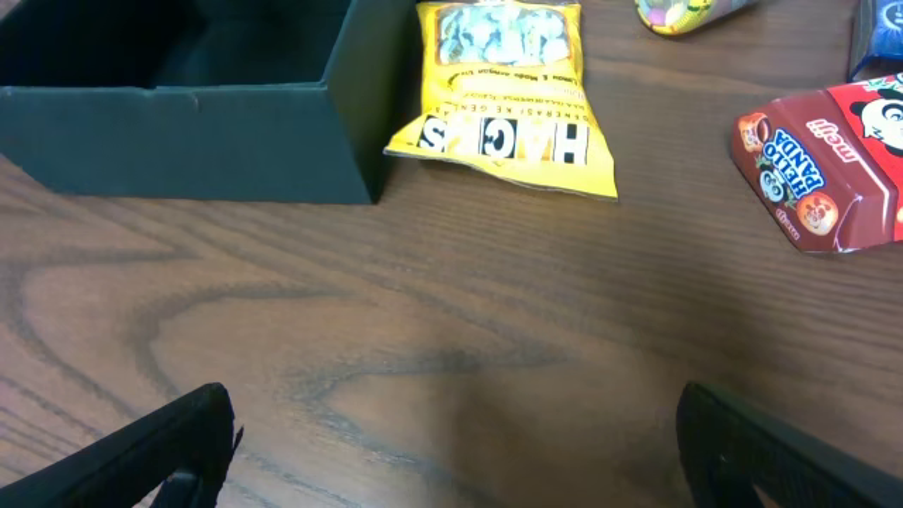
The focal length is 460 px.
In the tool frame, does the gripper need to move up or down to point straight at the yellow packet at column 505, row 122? up
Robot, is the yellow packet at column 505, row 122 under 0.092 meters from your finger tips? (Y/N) N
